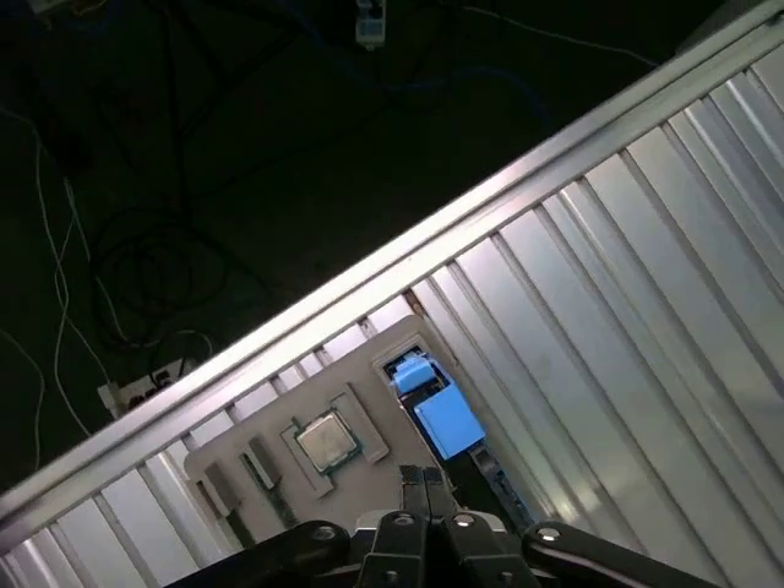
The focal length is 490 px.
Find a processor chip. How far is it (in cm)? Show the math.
Pixel: (327, 444)
Edge pixels: (306, 455), (347, 429)
Size in pixels = sqrt((347 - 306)**2 + (455 - 429)**2) = 49 px
True size ~ 3.5 cm
Distance from the camera = focal length * true size / size in pixels = 490 * 3.5 / 49 = 35.0 cm
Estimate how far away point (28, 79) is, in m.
1.211
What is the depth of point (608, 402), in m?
0.366
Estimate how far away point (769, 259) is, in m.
0.370
